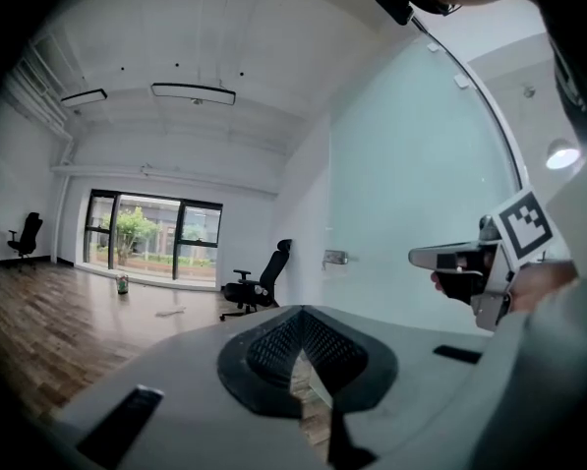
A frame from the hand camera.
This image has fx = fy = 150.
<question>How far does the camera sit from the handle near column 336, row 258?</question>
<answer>96.0cm</answer>
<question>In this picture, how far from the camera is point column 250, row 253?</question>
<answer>303.1cm</answer>
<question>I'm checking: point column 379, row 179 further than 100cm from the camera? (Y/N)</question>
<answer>N</answer>
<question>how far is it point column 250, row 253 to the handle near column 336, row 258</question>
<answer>240.0cm</answer>
